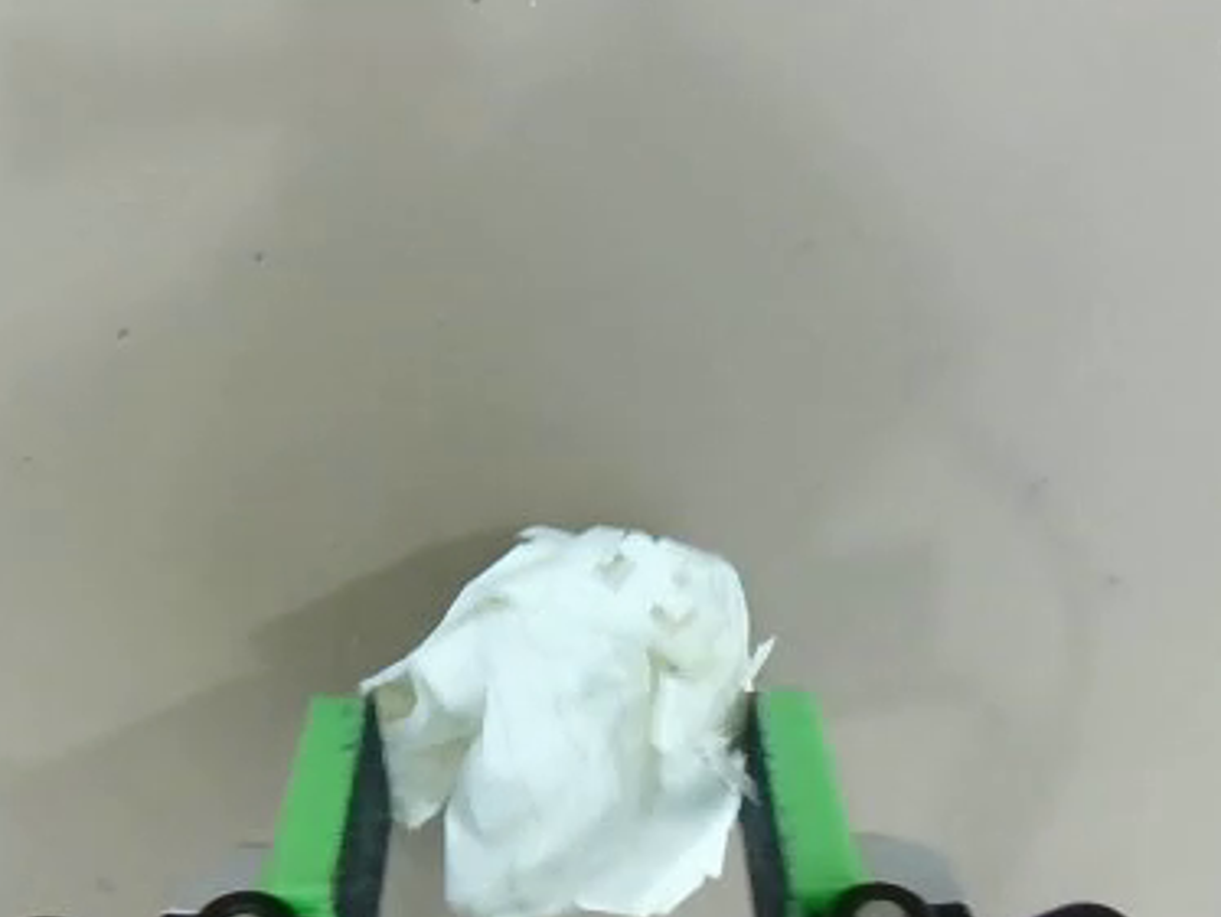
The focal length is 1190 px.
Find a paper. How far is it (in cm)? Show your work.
Position in the image: (563, 716)
Edges: (566, 533), (566, 912)
Apparent span = 912 − 533 = 379 px
Physical span ≈ 4.6 cm
Depth = focal length × physical span ÷ apparent span = 1190 × 4.6 ÷ 379 = 14.4 cm
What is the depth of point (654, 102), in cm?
14.2
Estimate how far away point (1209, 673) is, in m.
0.187
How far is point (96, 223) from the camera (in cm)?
13.5
